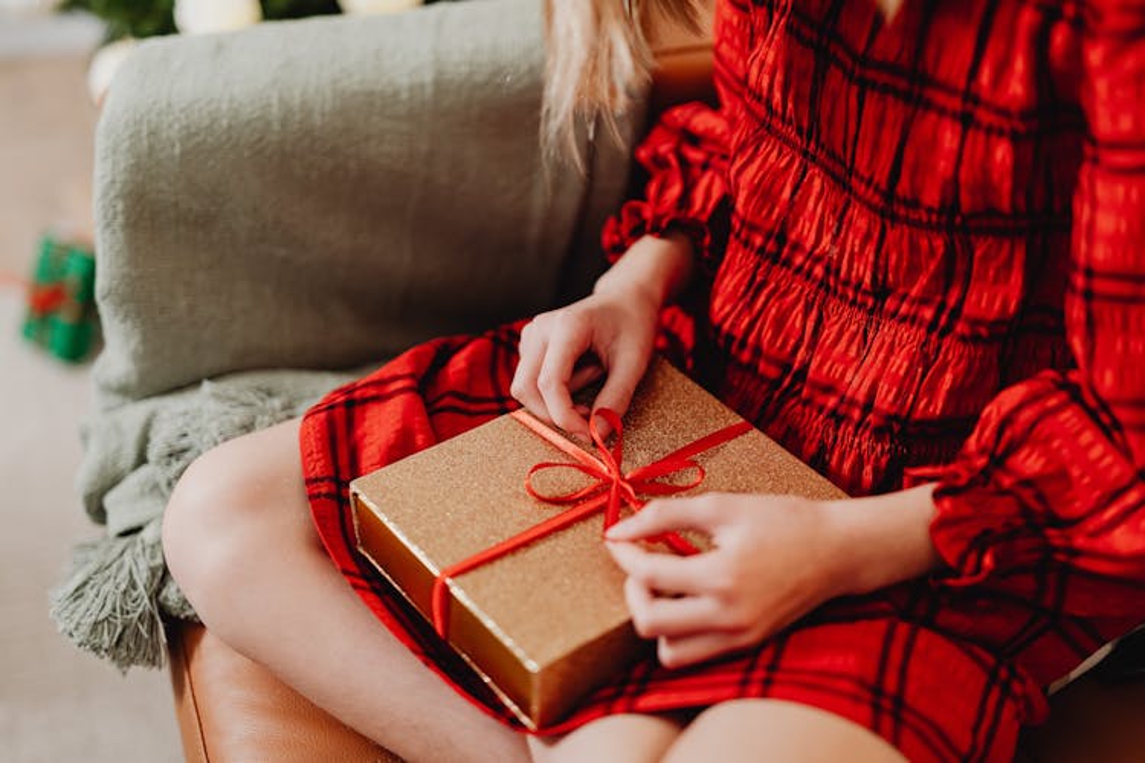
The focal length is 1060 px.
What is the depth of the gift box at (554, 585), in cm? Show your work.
Endpoints: (433, 635), (721, 403)
Real size ≈ 20.1 cm
Size in the image = √((721 - 433)² + (635 - 403)²) = 370 px
Distance from the camera = focal length · real size / size in the image = 1060 · 20.1 / 370 = 57.6 cm
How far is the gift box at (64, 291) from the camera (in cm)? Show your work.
Endpoints: (75, 240), (55, 359)
Real size ≈ 16.7 cm
Size in the image = √((75 - 55)² + (359 - 240)²) = 121 px
Distance from the camera = focal length · real size / size in the image = 1060 · 16.7 / 121 = 146.3 cm
